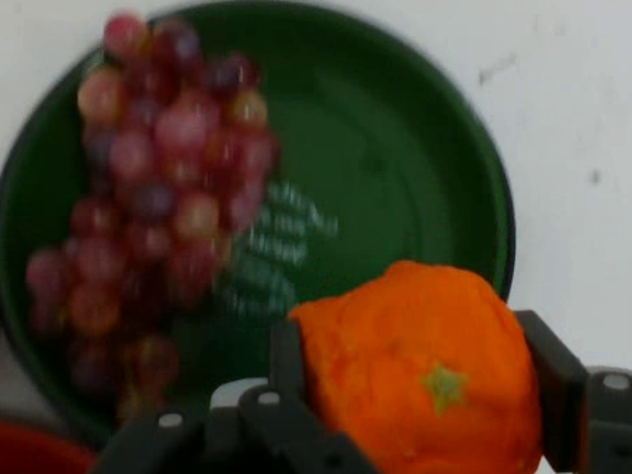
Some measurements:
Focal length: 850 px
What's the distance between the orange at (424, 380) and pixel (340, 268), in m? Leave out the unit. 0.193
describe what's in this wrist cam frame A dark gripper holds an orange, bumpy fruit with a green stem spot over a green plate with a bunch of reddish grapes on it, all on a white surface.
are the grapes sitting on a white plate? No, the plate under the grapes is green.
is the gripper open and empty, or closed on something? It's closed on something, with an item held between its fingers.
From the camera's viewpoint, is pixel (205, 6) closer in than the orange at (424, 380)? Nope.
